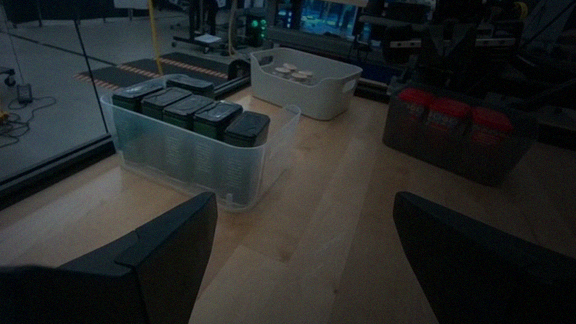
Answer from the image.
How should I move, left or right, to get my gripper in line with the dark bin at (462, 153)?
Right

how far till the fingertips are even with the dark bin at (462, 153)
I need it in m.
Approximately 0.311 m

